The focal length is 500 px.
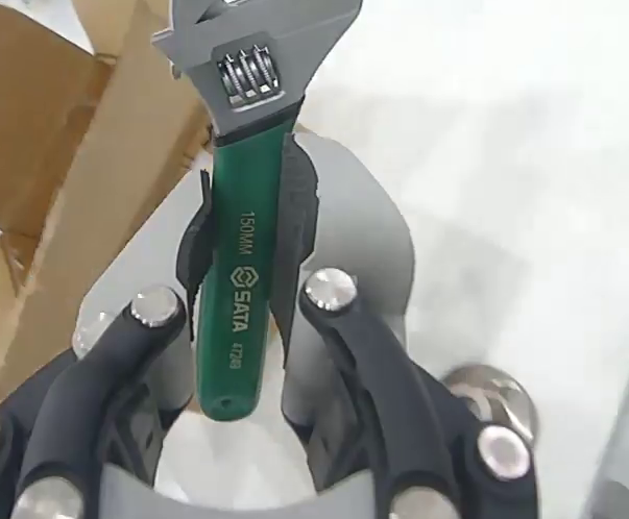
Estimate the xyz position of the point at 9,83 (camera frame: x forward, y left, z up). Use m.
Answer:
(0.466, 0.320, 0.179)

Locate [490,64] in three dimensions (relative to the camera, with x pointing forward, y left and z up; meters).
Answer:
(0.352, -0.124, 0.137)

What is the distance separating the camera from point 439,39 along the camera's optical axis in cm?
38.8

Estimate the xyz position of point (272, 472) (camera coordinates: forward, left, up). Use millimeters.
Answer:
(384, 34, -155)

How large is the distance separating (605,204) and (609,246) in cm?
2.3

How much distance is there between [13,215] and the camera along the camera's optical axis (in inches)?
19.90

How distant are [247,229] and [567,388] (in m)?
0.220

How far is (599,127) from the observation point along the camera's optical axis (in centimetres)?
29.4

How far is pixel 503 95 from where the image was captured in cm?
34.0

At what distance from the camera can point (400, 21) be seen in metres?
0.423

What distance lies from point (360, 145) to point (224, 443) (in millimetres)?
269

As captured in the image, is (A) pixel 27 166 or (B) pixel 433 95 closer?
(B) pixel 433 95

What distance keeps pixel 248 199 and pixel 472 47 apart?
1.028 feet

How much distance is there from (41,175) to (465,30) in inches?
17.55

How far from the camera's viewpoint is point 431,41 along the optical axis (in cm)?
39.3

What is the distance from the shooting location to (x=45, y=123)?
0.494 metres

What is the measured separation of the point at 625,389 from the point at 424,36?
11.24 inches

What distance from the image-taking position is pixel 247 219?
0.399 ft

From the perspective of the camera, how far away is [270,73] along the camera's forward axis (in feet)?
0.363
